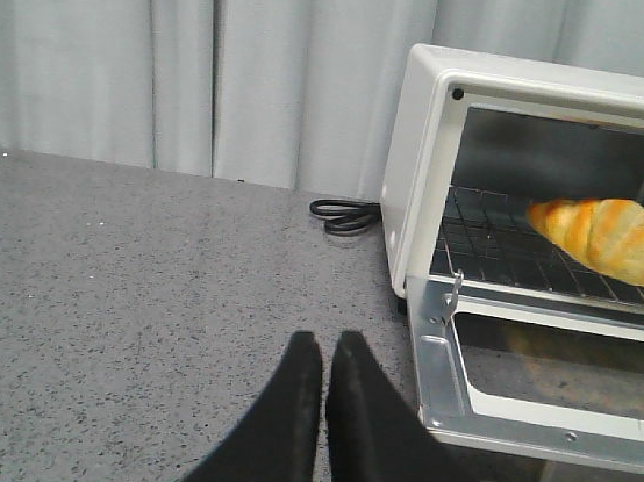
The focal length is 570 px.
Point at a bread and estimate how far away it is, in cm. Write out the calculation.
Location: (627, 244)
Edges: (606, 275), (633, 201)
Apparent size = √((633 − 606)² + (275 − 201)²) = 79 px
True size ≈ 6.1 cm
Distance = focal length × true size / apparent size = 570 × 6.1 / 79 = 44.0 cm
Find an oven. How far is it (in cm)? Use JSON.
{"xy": [555, 364], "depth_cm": 44.0}
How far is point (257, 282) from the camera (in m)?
0.493
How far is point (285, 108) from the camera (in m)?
0.686
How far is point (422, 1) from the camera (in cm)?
63.8
